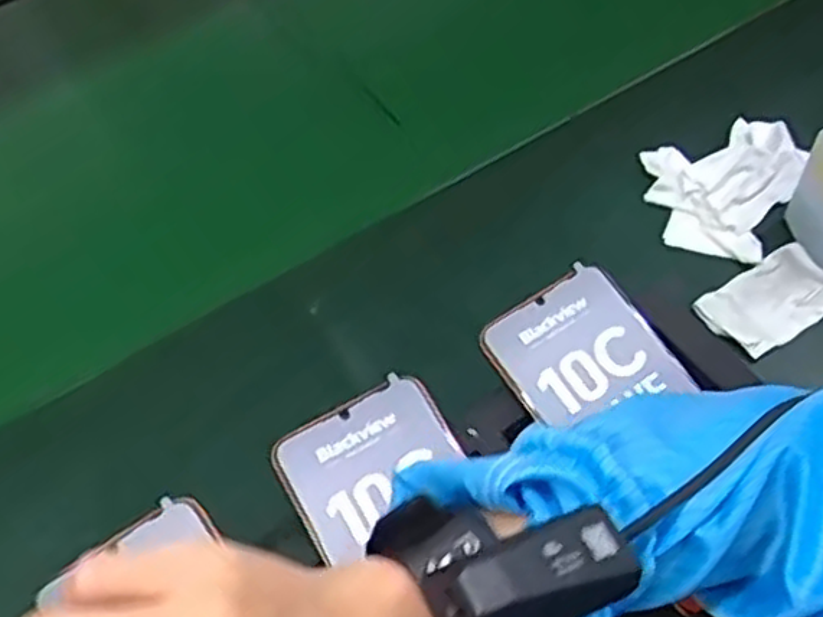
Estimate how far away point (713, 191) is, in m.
0.586
